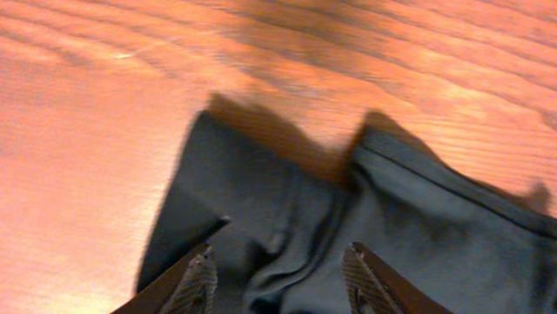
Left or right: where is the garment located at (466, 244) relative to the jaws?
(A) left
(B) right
B

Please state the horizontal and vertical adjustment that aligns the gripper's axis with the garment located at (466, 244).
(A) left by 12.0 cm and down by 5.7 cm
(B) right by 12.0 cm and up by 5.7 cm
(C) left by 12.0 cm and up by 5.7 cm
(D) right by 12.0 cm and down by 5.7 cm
D

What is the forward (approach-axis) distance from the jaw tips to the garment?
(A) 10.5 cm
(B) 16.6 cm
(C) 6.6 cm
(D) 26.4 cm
C

